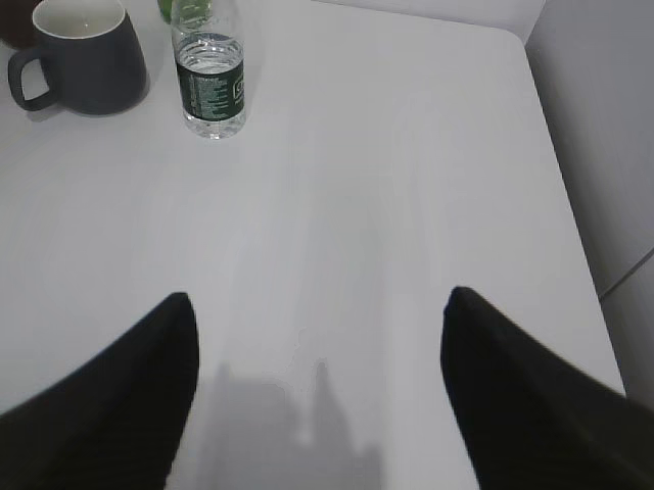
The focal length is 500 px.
1. When listing objects in order starting from the image's right edge, does the black cup come before or after the gripper?
After
2. If this photo were mirrored by mistake, on which side of the small white bottle at (207, 33) would the black cup appear, right or left?
Right
